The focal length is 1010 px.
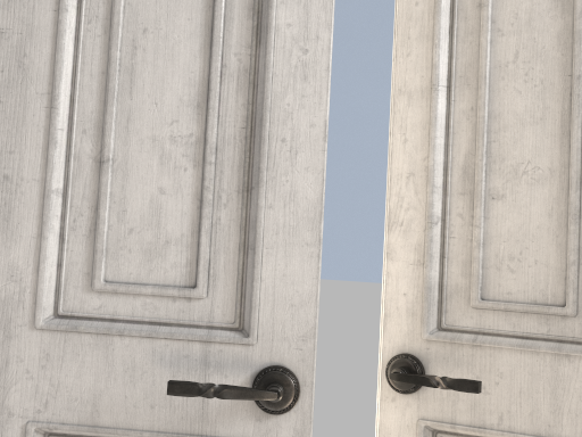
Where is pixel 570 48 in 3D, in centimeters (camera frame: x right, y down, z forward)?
(54, -33, 197)

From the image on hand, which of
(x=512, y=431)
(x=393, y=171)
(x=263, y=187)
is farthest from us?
(x=393, y=171)

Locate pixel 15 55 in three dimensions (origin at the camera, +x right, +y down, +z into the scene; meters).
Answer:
(-0.49, -0.29, 1.74)

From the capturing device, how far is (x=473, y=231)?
2.03 m

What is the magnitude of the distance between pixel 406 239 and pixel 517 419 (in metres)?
0.40

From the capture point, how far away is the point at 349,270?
43.3 metres

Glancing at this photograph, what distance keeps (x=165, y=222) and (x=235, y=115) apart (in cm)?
22

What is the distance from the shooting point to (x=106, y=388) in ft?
5.61

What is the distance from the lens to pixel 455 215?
2050 millimetres

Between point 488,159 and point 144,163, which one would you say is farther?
point 488,159

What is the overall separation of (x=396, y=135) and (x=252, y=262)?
0.53 metres

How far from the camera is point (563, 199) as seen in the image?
196 cm

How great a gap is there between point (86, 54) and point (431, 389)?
0.93m

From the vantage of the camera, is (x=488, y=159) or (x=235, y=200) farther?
(x=488, y=159)

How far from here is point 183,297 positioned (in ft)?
5.67

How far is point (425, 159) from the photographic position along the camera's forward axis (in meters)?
2.06

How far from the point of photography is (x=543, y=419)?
1.94 meters

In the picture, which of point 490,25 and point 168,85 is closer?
point 168,85

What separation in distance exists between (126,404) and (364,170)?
136 ft

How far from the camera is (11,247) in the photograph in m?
1.73

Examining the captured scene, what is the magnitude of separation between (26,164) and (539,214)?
972 mm

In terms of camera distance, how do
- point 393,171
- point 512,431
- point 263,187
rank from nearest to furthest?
1. point 263,187
2. point 512,431
3. point 393,171

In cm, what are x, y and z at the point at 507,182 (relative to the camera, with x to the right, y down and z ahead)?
(42, -7, 201)
